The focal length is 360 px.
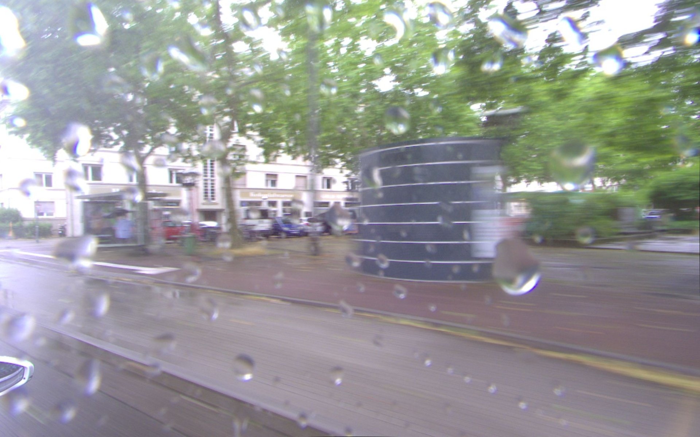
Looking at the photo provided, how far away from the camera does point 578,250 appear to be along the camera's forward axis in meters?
12.6

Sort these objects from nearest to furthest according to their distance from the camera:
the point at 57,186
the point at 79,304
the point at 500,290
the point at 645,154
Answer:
the point at 500,290 < the point at 79,304 < the point at 645,154 < the point at 57,186

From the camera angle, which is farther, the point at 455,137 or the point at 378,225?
the point at 378,225

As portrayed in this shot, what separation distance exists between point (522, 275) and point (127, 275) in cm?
1048

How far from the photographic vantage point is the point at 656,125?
1335cm

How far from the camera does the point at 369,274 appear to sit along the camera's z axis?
7.83 m

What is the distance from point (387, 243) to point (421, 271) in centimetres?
90

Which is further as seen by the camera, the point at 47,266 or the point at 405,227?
the point at 47,266

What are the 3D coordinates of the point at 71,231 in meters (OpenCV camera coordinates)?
(-25.32, 0.57, 32.49)

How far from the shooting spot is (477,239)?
6.79 m

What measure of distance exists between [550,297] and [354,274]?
4.18m

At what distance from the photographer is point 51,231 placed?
3734 centimetres

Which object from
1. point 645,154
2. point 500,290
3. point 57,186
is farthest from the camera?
point 57,186

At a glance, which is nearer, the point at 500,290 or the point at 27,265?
the point at 500,290

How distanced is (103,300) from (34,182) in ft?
138

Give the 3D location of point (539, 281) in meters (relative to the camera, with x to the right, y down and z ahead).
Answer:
(3.82, 1.10, 7.25)

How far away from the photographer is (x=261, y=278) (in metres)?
8.93

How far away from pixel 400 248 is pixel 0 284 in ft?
35.5

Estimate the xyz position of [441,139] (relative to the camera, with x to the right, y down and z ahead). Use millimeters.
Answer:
(1748, -1573, 6848)

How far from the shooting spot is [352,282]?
796cm

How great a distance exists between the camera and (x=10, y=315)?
626cm

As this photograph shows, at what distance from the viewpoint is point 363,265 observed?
26.4 feet

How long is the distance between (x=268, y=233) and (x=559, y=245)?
1752 centimetres
